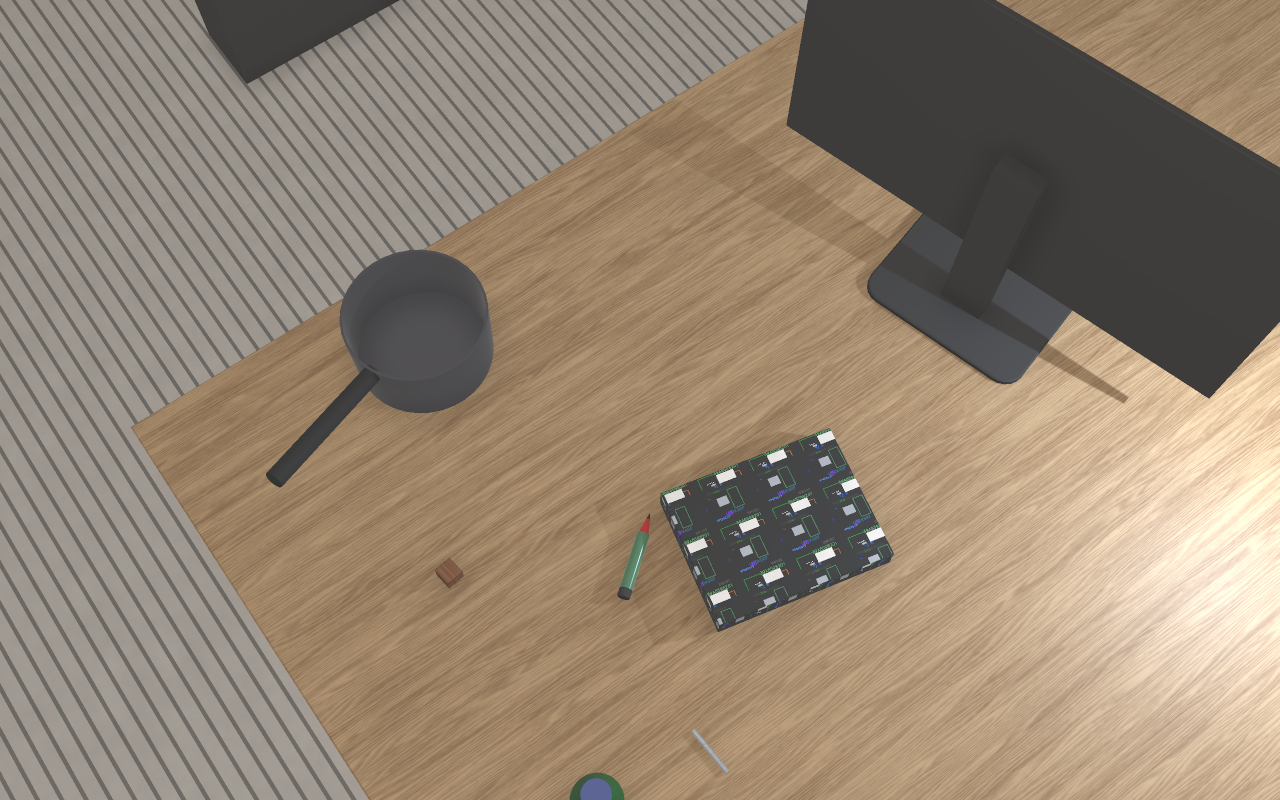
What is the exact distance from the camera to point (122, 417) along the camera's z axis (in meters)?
2.49

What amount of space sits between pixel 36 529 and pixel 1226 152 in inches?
79.24

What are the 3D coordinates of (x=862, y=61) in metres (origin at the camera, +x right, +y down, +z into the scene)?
(0.242, -0.368, 1.494)

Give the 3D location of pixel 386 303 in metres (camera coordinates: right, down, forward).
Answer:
(-0.310, -0.118, 1.678)

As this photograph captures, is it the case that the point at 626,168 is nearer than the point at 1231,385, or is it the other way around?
the point at 1231,385

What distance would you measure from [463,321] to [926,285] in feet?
1.87

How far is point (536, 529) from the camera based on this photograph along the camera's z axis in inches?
61.63

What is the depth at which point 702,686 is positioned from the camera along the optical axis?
4.894 feet

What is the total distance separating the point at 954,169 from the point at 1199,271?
286 millimetres

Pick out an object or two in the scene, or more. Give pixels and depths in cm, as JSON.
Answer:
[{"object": "monitor", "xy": [1040, 189], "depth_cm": 142.9}, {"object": "pot", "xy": [406, 339], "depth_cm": 166.1}]

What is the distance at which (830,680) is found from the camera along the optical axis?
149.5 cm

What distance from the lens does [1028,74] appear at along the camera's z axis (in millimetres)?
1340

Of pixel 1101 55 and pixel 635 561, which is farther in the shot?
pixel 1101 55

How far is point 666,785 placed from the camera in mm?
1448

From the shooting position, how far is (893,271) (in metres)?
1.70

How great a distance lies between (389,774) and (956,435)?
2.452ft

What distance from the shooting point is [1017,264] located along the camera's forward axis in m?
1.58

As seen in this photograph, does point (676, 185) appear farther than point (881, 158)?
Yes
